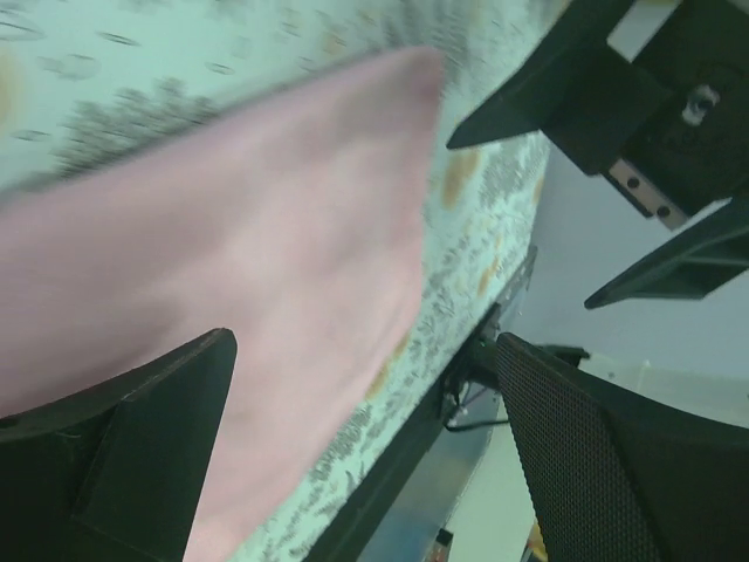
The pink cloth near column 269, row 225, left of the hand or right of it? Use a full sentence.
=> In the photo, the pink cloth near column 269, row 225 is found to the left of the gripper.
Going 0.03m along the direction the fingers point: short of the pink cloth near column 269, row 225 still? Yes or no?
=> Yes
